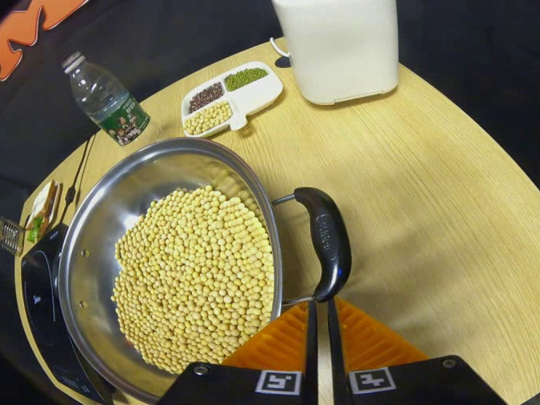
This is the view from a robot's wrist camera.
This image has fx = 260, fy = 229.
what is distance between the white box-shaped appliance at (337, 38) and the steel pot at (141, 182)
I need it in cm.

Roughly 27cm in a straight line.

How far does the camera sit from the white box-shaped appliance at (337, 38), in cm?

19cm.

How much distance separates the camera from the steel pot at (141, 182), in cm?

Looks like 26cm.

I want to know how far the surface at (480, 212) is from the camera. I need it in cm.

Somewhere near 16cm.

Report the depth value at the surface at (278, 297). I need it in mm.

It's about 131mm away.

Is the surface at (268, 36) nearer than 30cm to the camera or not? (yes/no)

no

